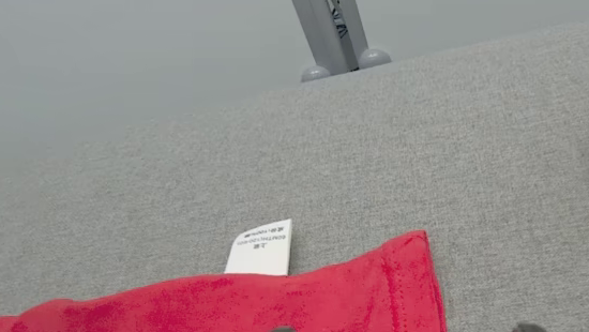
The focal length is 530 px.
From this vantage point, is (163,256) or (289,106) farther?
(289,106)

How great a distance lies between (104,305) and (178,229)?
0.068m

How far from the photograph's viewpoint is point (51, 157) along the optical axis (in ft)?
1.392

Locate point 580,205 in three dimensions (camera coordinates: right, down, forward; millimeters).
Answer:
(114, 13, 199)

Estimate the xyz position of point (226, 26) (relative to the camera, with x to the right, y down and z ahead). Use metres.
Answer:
(-0.072, -0.152, 0.677)

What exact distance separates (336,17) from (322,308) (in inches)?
20.51

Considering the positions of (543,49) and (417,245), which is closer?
(417,245)

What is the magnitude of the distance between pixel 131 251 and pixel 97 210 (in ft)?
0.189

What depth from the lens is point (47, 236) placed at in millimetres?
319

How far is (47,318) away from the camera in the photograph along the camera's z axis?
22.6cm

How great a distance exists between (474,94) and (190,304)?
189 mm

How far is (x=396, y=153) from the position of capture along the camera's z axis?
0.270 m

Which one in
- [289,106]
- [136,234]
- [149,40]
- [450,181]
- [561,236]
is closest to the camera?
[561,236]

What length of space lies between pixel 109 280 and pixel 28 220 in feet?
0.353

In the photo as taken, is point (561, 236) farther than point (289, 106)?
No

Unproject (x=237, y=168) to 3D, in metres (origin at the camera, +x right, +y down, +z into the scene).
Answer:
(-0.030, 0.003, 0.309)

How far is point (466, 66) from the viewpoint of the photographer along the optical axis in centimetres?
33.2

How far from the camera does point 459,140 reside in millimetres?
261

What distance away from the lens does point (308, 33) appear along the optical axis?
670 mm

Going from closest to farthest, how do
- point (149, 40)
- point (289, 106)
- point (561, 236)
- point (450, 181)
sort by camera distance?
1. point (561, 236)
2. point (450, 181)
3. point (289, 106)
4. point (149, 40)

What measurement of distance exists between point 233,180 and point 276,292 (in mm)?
105

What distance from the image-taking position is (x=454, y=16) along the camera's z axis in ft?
2.072

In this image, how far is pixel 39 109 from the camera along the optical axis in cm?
78.5
